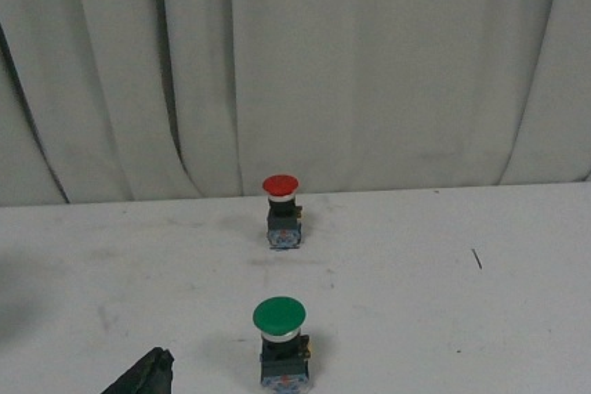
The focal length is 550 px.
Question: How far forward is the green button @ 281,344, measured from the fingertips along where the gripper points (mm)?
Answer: approx. 222 millimetres

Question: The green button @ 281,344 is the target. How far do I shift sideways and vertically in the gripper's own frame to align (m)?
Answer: 0.045 metres to the left and 0.201 metres down

